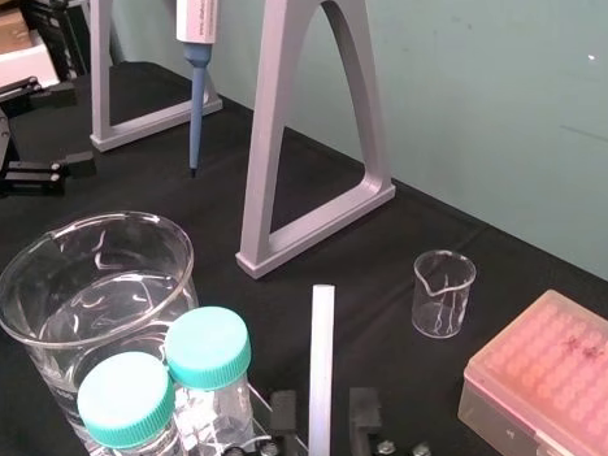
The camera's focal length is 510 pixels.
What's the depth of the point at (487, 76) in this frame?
~0.674 meters

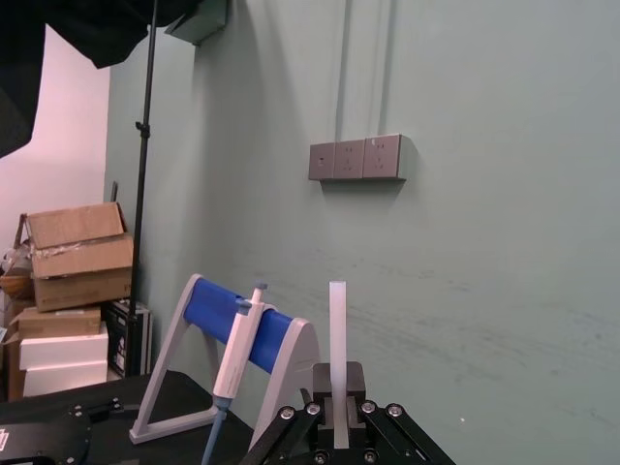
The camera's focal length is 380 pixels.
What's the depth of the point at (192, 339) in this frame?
~1.518 meters

